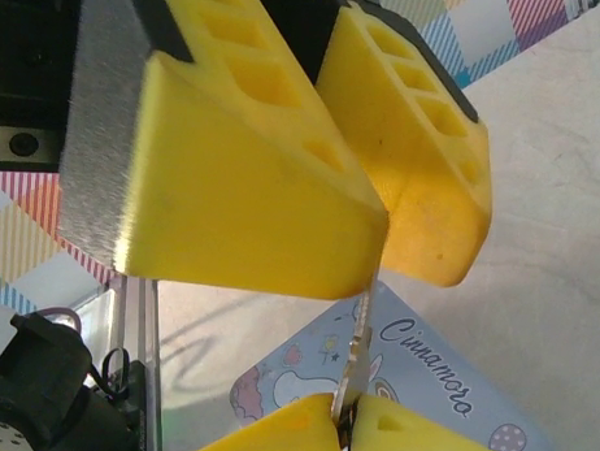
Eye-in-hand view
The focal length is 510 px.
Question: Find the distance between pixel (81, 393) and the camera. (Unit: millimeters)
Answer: ~425 millimeters

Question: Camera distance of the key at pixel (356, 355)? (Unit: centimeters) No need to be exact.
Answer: ~9 centimeters

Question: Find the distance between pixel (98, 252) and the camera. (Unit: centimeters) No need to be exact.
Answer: ~9 centimeters

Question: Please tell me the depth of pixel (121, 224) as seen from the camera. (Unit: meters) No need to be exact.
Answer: ~0.08 meters

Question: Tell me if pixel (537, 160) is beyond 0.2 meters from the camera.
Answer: Yep

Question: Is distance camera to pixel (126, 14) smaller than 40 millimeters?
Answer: Nope

